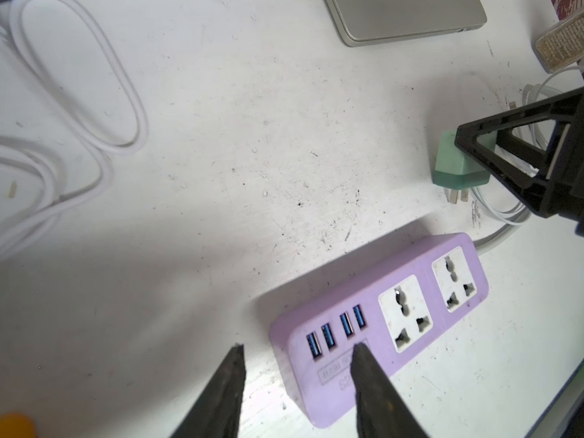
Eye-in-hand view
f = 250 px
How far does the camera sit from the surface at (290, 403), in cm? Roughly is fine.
15 cm, roughly.

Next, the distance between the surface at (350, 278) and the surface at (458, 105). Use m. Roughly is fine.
Straight line: 0.21 m.

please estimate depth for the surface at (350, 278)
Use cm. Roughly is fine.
Looks like 18 cm.

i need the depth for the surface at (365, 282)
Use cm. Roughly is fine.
I'd estimate 16 cm.

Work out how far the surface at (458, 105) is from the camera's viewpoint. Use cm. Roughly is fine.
26 cm.

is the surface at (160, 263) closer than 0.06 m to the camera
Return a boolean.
false

